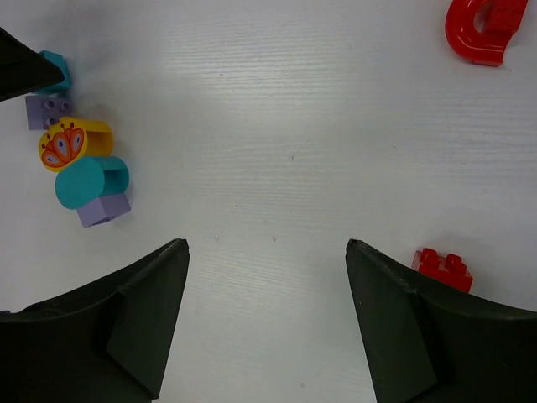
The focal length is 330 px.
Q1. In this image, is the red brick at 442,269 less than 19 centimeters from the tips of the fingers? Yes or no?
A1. yes

